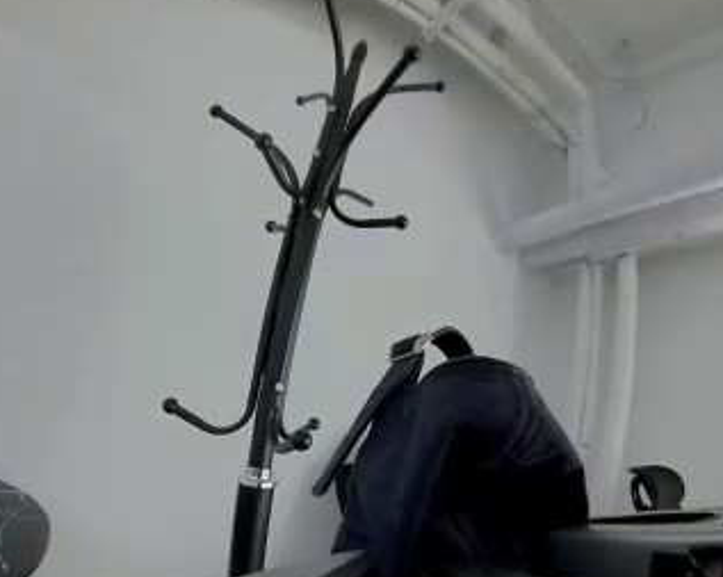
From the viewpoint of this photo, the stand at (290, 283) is 18.3 in away.
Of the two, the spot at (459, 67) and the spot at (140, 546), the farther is the spot at (459, 67).
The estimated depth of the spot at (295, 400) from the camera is 41.1 in.
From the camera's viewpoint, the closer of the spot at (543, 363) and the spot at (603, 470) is the spot at (603, 470).
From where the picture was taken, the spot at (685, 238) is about 43.5 in away.
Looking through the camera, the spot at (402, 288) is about 52.6 in away.
